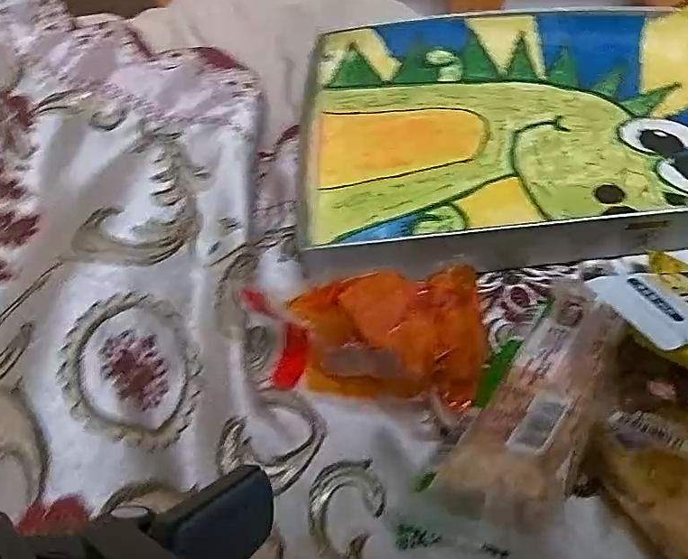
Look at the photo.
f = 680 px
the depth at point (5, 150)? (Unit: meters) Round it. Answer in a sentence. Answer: Seen from the camera, point (5, 150) lies at a depth of 0.37 meters.
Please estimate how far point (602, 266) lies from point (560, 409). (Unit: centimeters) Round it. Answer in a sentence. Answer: A straight line from point (602, 266) to point (560, 409) would be 14 centimeters long.
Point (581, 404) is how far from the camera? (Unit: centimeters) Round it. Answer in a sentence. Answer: The estimated depth of point (581, 404) from the camera is 23 centimeters.
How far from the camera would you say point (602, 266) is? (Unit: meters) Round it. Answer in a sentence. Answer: Point (602, 266) has a depth from the camera of 0.34 meters.
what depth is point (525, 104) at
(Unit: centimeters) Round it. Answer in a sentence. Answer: From the viewpoint of this photo, point (525, 104) is 46 centimeters away.
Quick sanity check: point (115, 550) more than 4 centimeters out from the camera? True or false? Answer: true
